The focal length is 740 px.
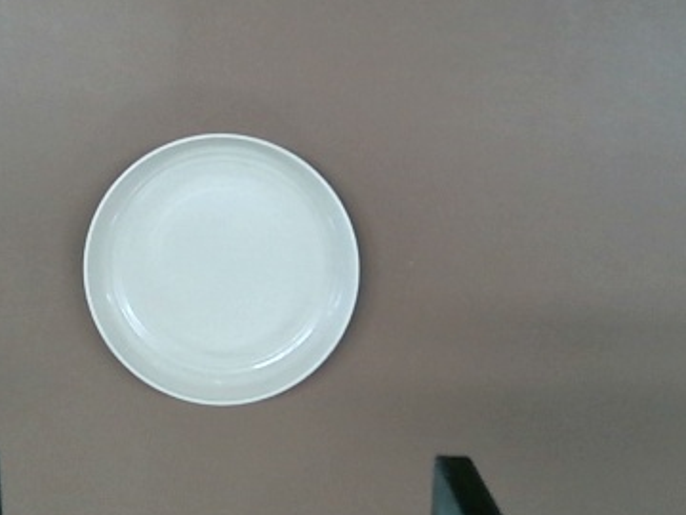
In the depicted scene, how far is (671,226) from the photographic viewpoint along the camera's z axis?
577mm

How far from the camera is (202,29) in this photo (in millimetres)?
523

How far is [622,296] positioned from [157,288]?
1.152 ft

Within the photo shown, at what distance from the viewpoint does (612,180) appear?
567 millimetres

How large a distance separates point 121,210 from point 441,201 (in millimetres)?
237

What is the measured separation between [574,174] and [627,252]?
7.3cm

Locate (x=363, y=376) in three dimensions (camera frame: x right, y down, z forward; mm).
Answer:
(14, 90, 575)

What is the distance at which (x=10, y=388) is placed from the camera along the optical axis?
1.818ft

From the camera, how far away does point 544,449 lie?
1.957 feet

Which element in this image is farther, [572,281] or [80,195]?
[572,281]

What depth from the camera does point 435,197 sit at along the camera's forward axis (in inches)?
21.97

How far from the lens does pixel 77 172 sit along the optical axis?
1.744 ft

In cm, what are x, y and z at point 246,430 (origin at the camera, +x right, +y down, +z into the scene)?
(-7.5, 13.2, 57.5)

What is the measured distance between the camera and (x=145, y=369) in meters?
0.547

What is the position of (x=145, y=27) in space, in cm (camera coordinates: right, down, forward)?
(-14.4, -16.8, 51.8)

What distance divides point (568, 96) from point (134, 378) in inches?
15.33

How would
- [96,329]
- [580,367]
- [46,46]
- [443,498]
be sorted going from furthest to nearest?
[580,367] → [96,329] → [46,46] → [443,498]

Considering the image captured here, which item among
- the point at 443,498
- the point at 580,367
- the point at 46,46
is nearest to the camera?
the point at 443,498

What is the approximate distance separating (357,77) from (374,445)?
0.281m

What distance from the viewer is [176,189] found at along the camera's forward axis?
1.752 ft

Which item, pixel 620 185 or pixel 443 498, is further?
pixel 620 185

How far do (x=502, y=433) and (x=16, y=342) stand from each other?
14.96 inches

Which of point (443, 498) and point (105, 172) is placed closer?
point (443, 498)
